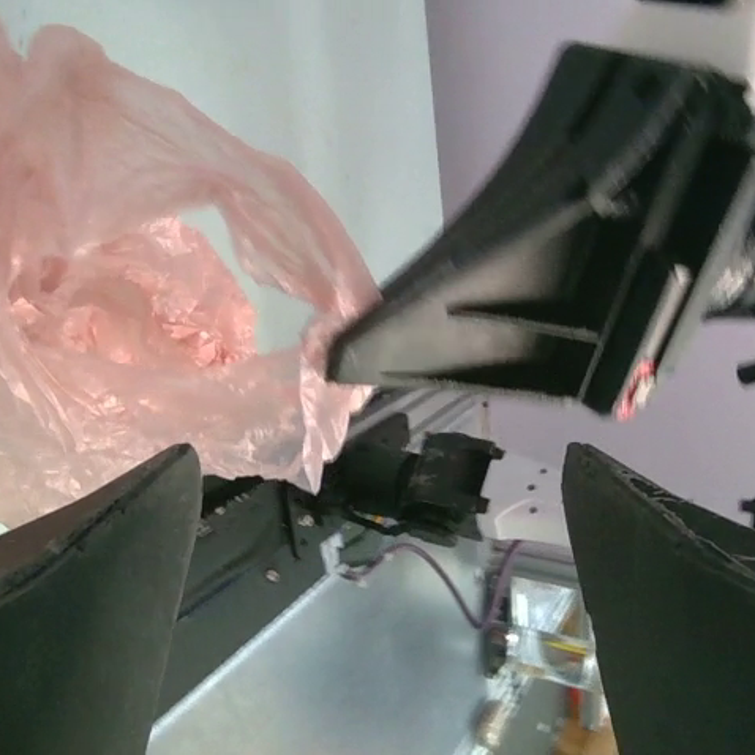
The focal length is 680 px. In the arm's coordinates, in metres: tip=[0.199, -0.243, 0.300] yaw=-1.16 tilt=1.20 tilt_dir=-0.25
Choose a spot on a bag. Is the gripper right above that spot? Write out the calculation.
Bag: pixel (0, 256)
Spot straight below the gripper: (154, 436)
Gap right in the picture ≈ -0.032 m
Gap up in the picture ≈ 0.048 m
Picture right, in the arm's axes = (cos(yaw), sin(yaw)) = (cos(-1.16), sin(-1.16)) = (0.399, -0.917)
Picture up, in the arm's axes = (-sin(yaw), cos(yaw)) = (0.917, 0.399)
Move = gap right * picture right + gap up * picture up = -0.032 * (0.399, -0.917) + 0.048 * (0.917, 0.399) = (0.031, 0.048) m
New position = tip + move = (0.199, -0.243) + (0.031, 0.048) = (0.230, -0.195) m
Distance to move = sqrt(0.031^2 + 0.048^2) = 0.057 m
Lined up (within 0.02 m)? 0.057 >= 0.02, so no
